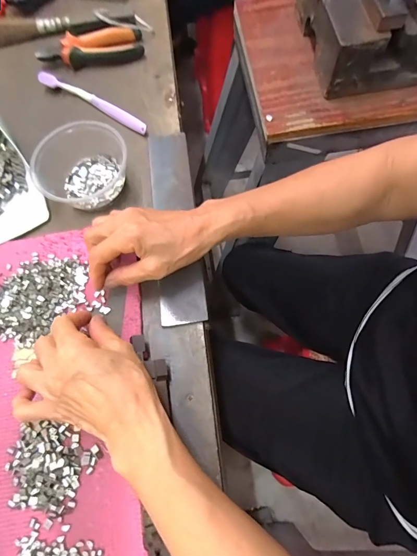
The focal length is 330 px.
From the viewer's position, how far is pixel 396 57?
43.3 cm

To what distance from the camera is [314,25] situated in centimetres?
47.4

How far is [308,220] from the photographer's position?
0.34 metres

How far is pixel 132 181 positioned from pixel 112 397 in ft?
0.87

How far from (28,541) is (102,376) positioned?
16.8cm

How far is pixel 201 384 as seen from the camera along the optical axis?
328mm

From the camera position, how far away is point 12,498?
0.29 meters

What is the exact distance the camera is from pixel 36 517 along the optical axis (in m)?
0.29

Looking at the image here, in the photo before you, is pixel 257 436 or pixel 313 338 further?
pixel 313 338

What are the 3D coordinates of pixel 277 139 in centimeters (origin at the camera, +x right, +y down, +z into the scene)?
(9.9, -20.1, 47.5)

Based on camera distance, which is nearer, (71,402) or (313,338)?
(71,402)

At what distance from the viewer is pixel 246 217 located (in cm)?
31.8

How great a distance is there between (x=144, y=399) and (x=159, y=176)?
27.1 cm

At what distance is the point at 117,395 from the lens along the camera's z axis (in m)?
0.25

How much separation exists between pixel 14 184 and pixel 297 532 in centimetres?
97.0

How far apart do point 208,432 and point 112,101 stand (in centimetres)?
43.1

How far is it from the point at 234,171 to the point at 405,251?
0.53 meters

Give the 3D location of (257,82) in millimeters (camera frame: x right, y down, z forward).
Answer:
(74, -299, 500)

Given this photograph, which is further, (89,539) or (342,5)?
(342,5)

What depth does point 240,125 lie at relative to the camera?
810mm

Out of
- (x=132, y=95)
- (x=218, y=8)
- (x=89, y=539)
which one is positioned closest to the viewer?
(x=89, y=539)

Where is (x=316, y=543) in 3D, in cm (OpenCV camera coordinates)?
(26.8, 66.2, 81.7)

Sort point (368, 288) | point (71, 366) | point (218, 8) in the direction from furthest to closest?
point (218, 8), point (368, 288), point (71, 366)
